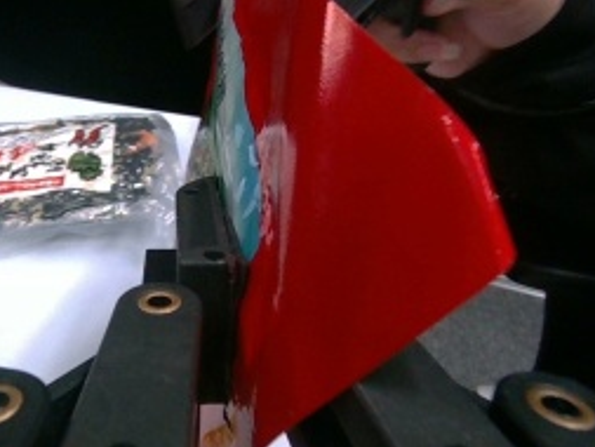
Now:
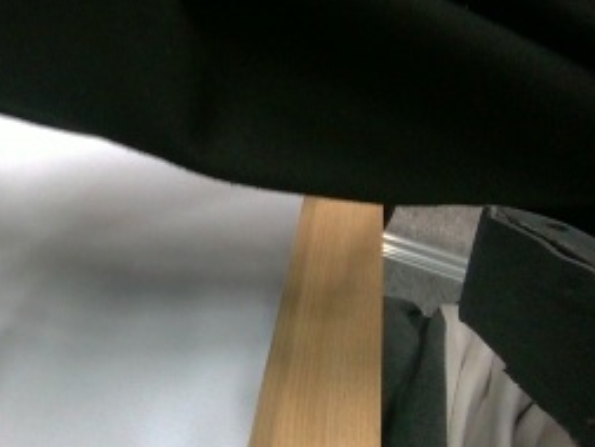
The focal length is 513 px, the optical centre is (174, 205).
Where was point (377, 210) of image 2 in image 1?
hidden
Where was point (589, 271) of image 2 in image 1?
on the gripper
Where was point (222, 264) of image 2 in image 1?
hidden
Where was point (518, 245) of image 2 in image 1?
on the gripper
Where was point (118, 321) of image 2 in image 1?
out of view
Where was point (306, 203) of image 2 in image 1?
hidden
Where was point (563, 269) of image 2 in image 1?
on the gripper
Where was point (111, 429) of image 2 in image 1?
out of view
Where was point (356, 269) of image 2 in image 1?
hidden
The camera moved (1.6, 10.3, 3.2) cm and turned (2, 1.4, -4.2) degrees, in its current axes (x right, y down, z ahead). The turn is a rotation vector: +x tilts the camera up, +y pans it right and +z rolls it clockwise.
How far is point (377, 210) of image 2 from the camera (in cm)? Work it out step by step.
Match in image 1: hidden, so can't triangulate
Depth ≈ 31.7 cm
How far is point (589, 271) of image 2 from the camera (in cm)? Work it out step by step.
Match in image 1: it moves with the camera, so can't triangulate
Depth ≈ 6.7 cm
